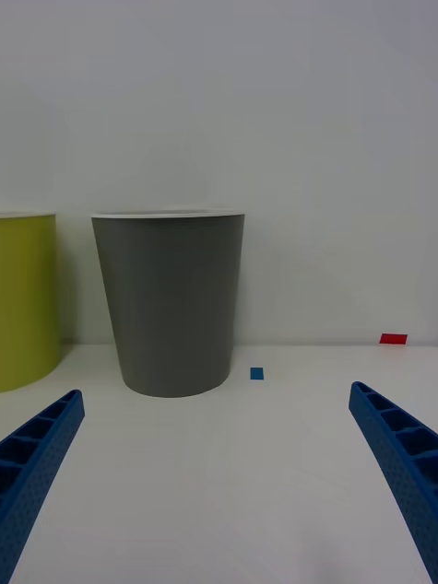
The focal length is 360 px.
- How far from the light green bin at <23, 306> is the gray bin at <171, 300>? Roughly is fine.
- The light green bin at <23, 306> lies at a distance from the gray bin at <171, 300> of about 20 cm.
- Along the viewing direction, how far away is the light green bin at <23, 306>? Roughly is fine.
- The distance between the camera and the light green bin at <23, 306> comes out to 46 cm.
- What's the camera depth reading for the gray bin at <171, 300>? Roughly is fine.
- The gray bin at <171, 300> lies at roughly 41 cm from the camera.
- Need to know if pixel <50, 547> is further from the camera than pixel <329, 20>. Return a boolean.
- false
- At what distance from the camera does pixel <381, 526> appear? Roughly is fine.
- The distance between the camera and pixel <381, 526> comes out to 28 cm.
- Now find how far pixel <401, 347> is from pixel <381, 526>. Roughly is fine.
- The actual distance between pixel <381, 526> and pixel <401, 347> is close to 38 cm.
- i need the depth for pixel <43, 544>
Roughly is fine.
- The range from the camera to pixel <43, 544> is 26 cm.
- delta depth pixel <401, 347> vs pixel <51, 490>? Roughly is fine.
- Taking pixel <51, 490> as the reference, pixel <401, 347> is farther away by 29 cm.
